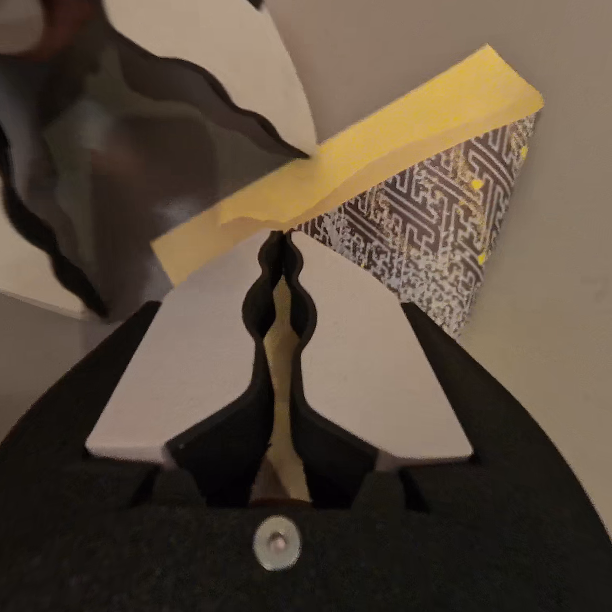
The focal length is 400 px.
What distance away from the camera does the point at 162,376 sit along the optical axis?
0.247 feet

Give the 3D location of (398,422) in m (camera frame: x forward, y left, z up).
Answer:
(0.071, -0.015, -0.019)

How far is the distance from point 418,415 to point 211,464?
0.037 metres

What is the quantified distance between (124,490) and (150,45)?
101 millimetres

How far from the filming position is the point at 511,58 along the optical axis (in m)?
0.150

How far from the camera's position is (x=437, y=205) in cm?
11.6

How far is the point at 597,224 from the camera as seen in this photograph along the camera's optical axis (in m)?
0.155

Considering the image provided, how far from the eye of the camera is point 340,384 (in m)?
0.077

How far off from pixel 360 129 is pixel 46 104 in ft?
0.426

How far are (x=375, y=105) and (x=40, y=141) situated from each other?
5.44 inches

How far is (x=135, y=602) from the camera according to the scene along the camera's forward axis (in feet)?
0.152

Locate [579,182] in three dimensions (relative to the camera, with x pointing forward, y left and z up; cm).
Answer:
(15.4, -10.3, 4.8)

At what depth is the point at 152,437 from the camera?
66 mm

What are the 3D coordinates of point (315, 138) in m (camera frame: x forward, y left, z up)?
(0.142, -0.003, 0.062)

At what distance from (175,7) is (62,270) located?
89 millimetres

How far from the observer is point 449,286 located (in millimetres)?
121

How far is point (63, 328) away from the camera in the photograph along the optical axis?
0.520ft
